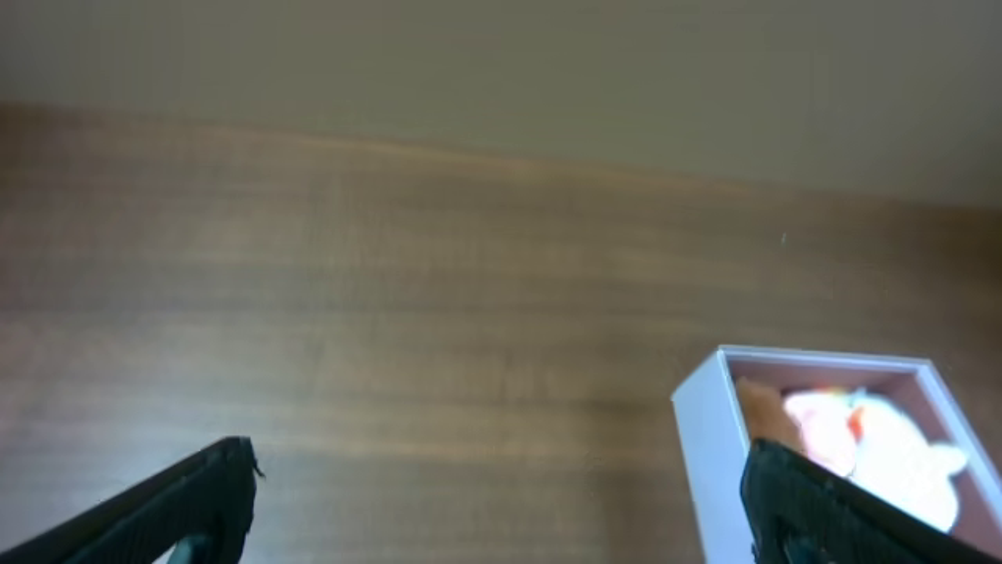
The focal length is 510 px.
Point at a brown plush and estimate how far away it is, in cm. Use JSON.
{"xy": [771, 425], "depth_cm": 37.0}
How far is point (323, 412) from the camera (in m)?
0.418
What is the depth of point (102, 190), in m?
0.523
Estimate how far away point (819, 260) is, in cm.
60.8
